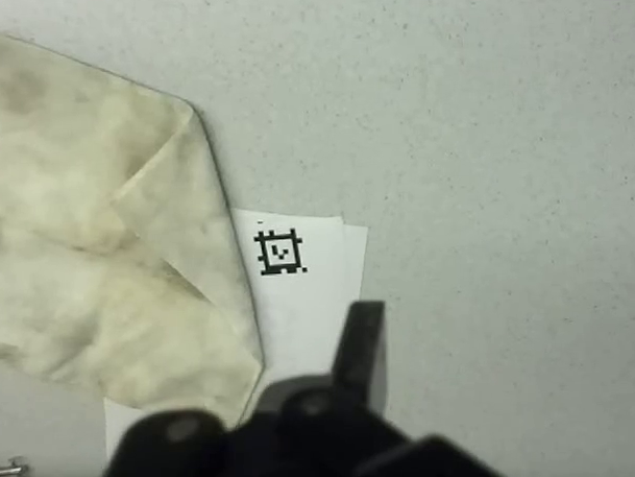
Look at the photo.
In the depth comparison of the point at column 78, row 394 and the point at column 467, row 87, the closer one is the point at column 467, row 87.
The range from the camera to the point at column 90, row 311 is 713 mm.
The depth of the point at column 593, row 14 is 545 mm.
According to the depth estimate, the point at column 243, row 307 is 679 mm from the camera.
